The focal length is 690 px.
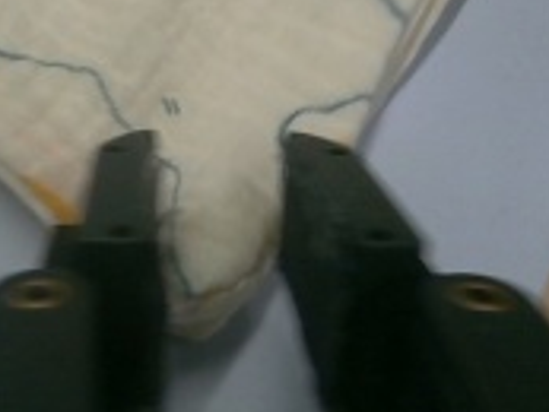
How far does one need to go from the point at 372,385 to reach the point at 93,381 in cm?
3.6

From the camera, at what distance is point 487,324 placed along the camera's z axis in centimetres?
7.4

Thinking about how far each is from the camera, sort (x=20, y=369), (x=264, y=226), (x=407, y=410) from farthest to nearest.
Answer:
(x=264, y=226) → (x=407, y=410) → (x=20, y=369)

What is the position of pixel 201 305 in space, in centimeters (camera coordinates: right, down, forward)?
(-1.1, 1.5, 10.2)

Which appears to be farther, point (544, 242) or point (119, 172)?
point (544, 242)

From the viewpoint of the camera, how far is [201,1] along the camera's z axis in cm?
14.6

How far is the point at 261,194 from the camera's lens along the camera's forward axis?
114mm

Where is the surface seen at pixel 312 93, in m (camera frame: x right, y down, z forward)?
(0.007, -0.022, 0.136)

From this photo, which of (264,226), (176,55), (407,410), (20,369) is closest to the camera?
(20,369)

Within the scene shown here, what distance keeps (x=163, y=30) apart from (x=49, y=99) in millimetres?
31

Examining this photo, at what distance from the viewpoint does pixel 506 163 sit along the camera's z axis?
15.3 centimetres

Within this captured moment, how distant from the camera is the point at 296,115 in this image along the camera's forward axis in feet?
0.43

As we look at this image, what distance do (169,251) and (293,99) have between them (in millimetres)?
46

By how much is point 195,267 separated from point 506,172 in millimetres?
79

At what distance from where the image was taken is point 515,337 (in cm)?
7.2

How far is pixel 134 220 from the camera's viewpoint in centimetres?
8.3

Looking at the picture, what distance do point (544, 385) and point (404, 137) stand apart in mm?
88

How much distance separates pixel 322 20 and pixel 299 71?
0.02 meters

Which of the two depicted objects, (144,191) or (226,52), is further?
(226,52)

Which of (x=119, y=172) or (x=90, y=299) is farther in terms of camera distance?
(x=119, y=172)

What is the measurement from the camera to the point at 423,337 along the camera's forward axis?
0.251ft

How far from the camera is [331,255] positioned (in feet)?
0.28

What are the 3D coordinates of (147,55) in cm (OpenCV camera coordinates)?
(-2.5, -2.9, 13.0)
